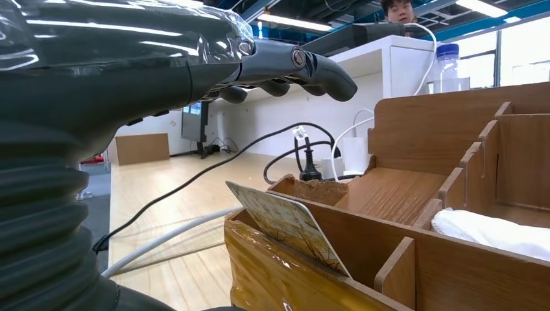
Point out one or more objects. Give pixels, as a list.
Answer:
- patterned card (288, 227)

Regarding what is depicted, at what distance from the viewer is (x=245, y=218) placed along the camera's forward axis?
15.9 cm
